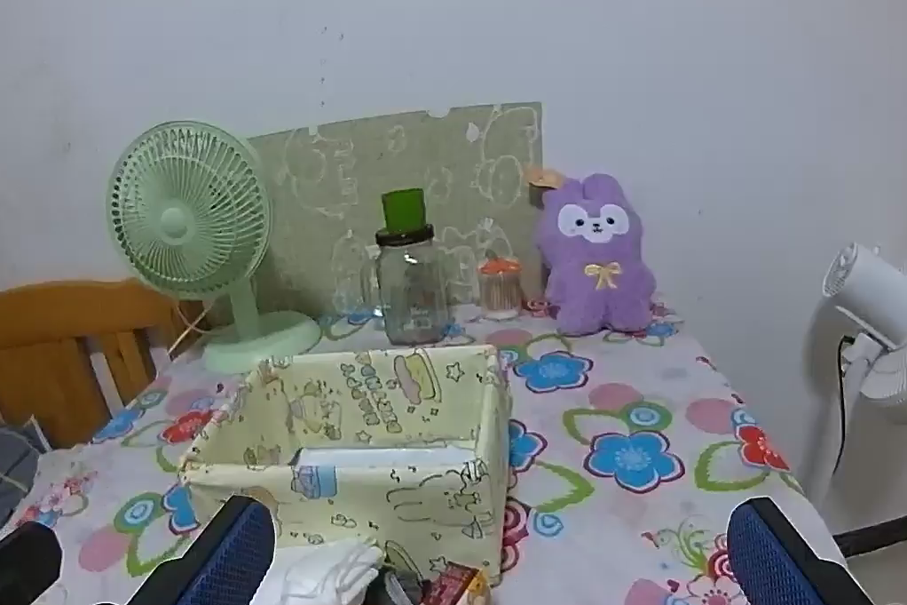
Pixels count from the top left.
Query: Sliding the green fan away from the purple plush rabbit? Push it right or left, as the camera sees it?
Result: Left
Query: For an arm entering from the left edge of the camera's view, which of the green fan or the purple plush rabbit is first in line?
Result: The green fan
